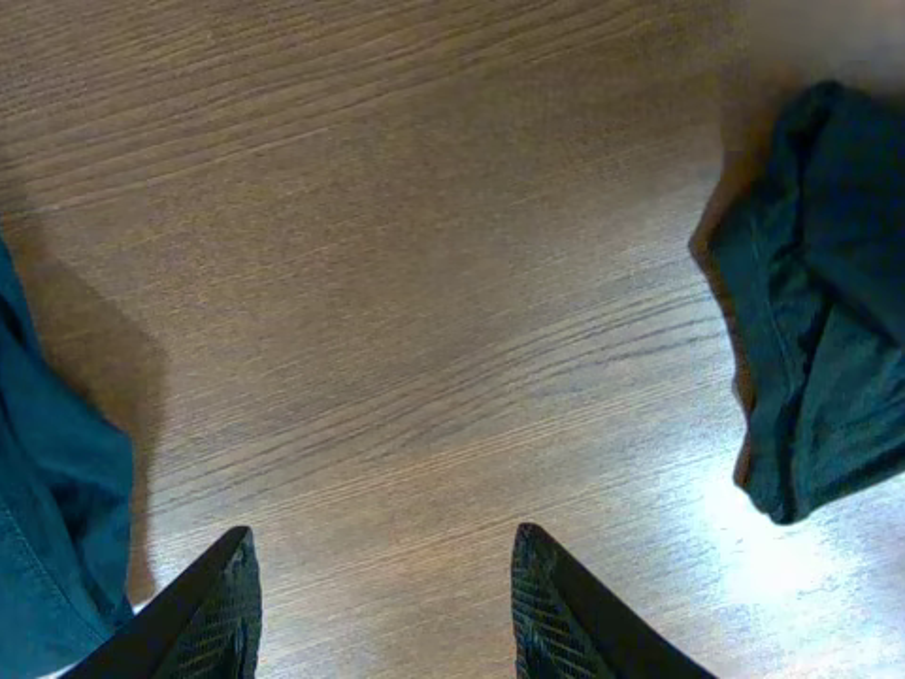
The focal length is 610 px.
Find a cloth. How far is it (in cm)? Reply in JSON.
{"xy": [851, 246], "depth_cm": 30.9}
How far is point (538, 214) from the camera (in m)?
0.31
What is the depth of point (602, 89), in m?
0.29
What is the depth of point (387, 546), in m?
0.35
